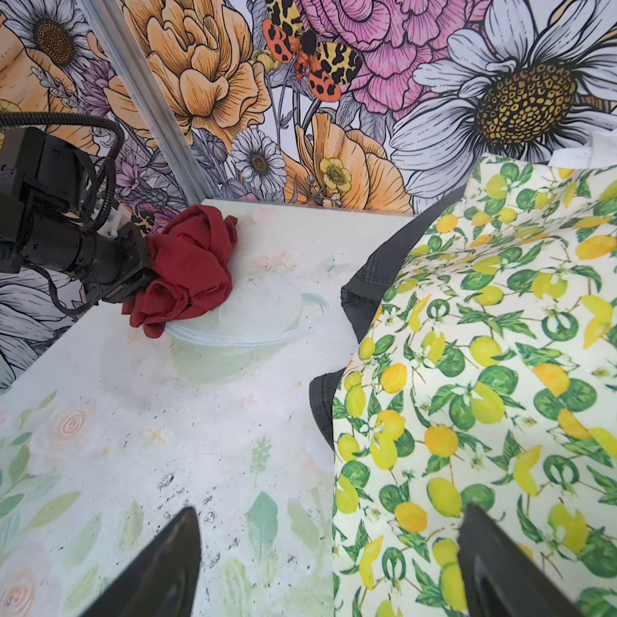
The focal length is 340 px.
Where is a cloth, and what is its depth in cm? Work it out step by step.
Position in the image: (193, 247)
Endpoints: (169, 321), (210, 206)
Span in pixels = √((210 − 169)² + (321 − 206)²) = 122 px
Actual span ≈ 17.4 cm
Depth = focal length × actual span ÷ span in pixels = 340 × 17.4 ÷ 122 = 48.5 cm
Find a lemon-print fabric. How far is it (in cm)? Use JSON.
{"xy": [587, 380], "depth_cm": 20.0}
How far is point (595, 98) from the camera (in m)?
0.37
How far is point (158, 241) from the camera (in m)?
0.47
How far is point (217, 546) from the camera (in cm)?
31.3
